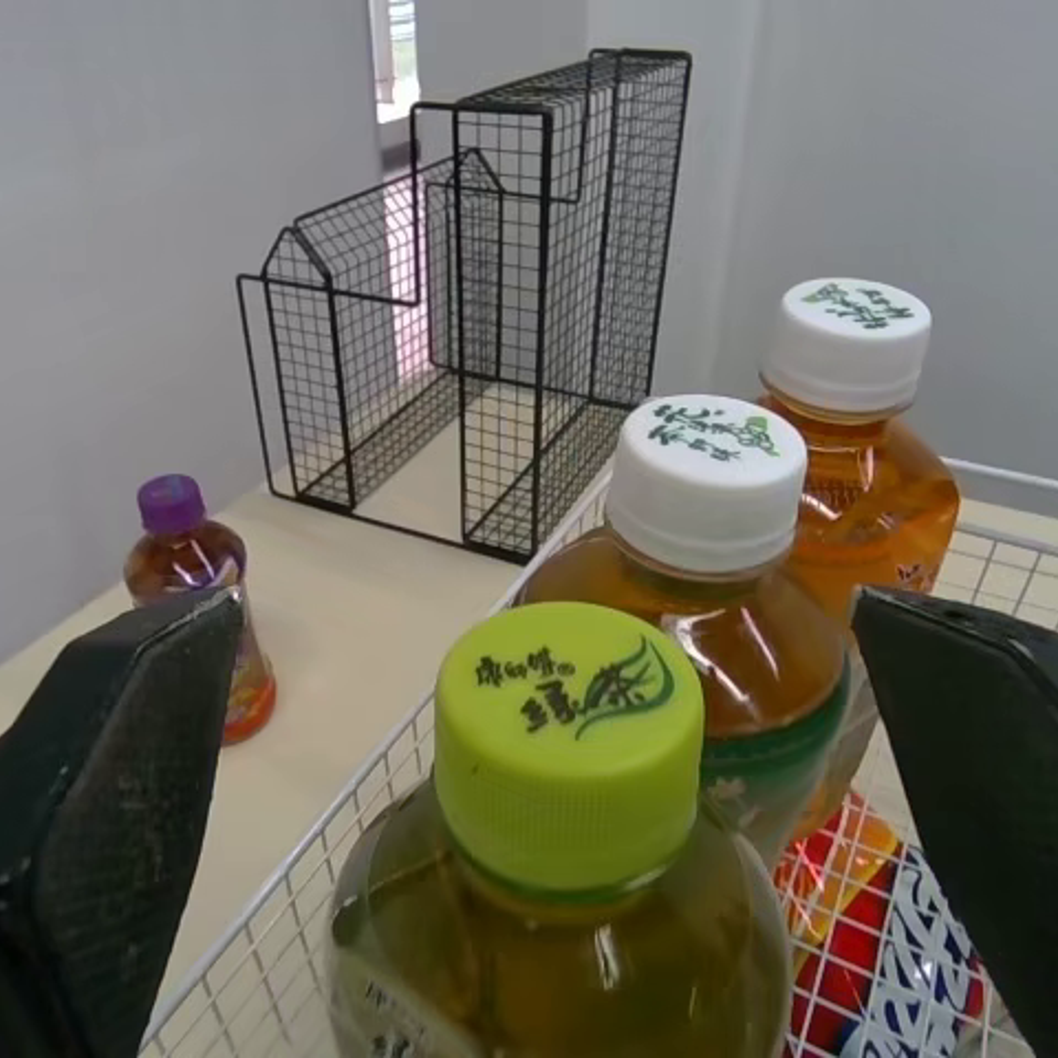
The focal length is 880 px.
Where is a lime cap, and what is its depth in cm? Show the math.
Pixel: (567, 706)
Edge pixels: (568, 602), (568, 891)
Apparent size = 891 − 602 = 289 px
Physical size ≈ 3.1 cm
Distance = focal length × physical size / apparent size = 880 × 3.1 / 289 = 9.4 cm
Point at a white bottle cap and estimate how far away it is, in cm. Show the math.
Pixel: (708, 468)
Edge pixels: (613, 466), (799, 501)
Apparent size = √((799 − 613)² + (501 − 466)²) = 189 px
Physical size ≈ 2.9 cm
Distance = focal length × physical size / apparent size = 880 × 2.9 / 189 = 13.5 cm
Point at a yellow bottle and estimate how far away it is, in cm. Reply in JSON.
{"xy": [547, 904], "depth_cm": 9.0}
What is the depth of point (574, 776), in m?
0.082
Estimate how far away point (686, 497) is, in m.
0.131
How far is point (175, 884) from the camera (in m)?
0.078
